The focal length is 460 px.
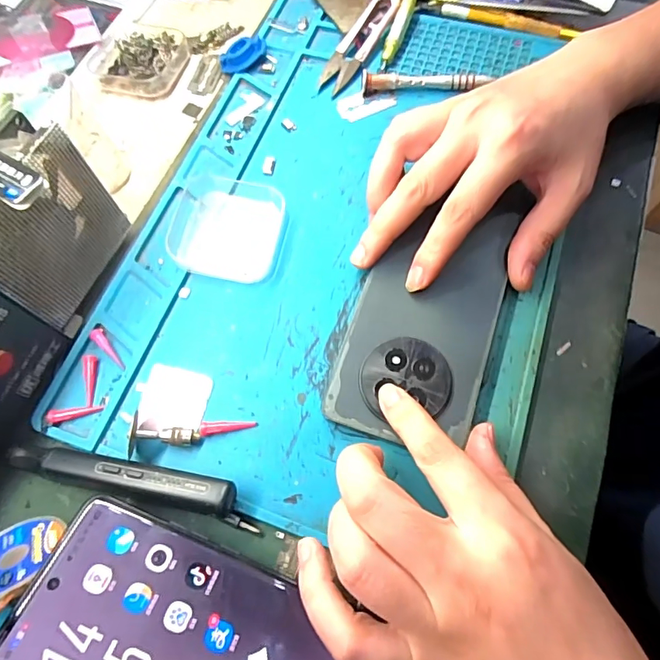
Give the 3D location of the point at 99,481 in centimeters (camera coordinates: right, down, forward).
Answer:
(-11.2, 7.4, 22.3)

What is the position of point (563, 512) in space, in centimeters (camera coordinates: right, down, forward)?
(11.4, 8.9, 22.4)

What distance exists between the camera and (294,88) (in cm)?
33.5

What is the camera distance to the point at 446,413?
23.7cm

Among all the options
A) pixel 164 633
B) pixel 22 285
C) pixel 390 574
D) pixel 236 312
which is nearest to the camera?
pixel 390 574

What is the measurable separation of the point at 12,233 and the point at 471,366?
235 mm

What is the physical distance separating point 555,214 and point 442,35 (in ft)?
0.627

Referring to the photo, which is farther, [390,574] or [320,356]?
[320,356]

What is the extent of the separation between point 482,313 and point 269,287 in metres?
0.124

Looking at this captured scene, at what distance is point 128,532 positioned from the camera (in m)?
0.207

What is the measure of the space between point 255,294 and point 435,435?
0.134 metres

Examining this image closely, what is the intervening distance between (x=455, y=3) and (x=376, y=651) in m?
0.421

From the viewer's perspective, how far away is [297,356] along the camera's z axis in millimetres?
259

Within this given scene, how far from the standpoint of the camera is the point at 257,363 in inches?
10.20

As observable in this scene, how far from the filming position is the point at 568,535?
220mm

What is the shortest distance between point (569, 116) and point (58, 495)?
0.328m

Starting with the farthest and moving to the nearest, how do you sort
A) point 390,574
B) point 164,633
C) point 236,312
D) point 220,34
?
point 220,34 > point 236,312 > point 164,633 > point 390,574

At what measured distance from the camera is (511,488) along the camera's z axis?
0.211 metres

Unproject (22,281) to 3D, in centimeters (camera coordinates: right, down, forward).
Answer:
(-15.1, -2.4, 22.6)

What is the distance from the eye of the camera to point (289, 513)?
22.8 centimetres

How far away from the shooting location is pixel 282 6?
1.201 ft

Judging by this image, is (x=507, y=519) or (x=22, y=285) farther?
(x=22, y=285)

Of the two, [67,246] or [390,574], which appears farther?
[67,246]
